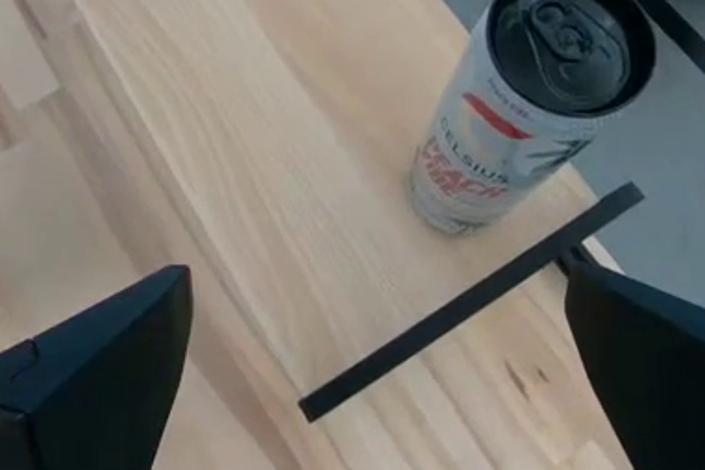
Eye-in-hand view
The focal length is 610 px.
Is the black lid @ (570,37) to the gripper's left or to its right?
(A) right
(B) left
=> A
What's the approach distance from the fingertips to the black lid @ (570,37)?
(A) 6 centimeters
(B) 10 centimeters
(C) 4 centimeters
=> B
In the camera on the hand, the black lid @ (570,37) is how much up or down from the gripper center line?
(A) 3 centimeters down
(B) 3 centimeters up
=> B
